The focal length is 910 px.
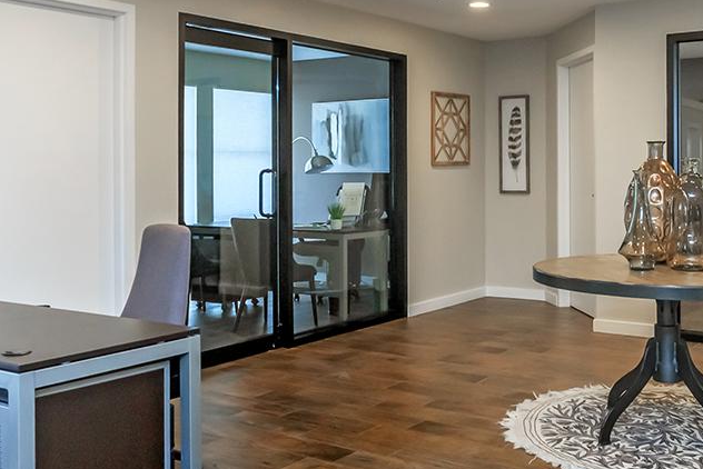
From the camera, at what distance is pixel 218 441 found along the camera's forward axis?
398 centimetres

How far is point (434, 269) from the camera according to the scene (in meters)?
7.92

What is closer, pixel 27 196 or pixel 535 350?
pixel 27 196

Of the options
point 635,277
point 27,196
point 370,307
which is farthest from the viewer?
point 370,307

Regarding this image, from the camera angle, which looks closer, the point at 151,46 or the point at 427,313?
the point at 151,46

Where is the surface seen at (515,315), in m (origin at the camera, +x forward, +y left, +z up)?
(7.58, -1.38, -0.68)

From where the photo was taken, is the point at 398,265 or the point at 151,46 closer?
the point at 151,46

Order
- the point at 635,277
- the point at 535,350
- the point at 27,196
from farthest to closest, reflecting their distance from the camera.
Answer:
1. the point at 535,350
2. the point at 27,196
3. the point at 635,277

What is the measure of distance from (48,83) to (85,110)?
9.8 inches

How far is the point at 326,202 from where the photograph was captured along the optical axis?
673 centimetres

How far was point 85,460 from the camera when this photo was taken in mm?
2409

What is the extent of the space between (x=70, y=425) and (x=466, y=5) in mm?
5040

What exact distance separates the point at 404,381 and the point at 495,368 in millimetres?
653

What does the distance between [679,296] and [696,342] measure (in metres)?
3.14

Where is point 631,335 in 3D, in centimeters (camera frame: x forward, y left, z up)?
(656, -204, -73)

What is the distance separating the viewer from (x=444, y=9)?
6.82 metres

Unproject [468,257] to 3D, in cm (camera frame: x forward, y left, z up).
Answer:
(844, -109, -22)

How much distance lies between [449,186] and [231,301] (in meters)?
2.86

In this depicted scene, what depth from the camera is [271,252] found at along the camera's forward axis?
6.24 meters

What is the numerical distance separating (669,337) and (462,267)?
14.6 feet

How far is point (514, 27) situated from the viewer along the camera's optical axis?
765cm

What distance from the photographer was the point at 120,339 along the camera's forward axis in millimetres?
2506

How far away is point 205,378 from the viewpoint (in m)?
5.33
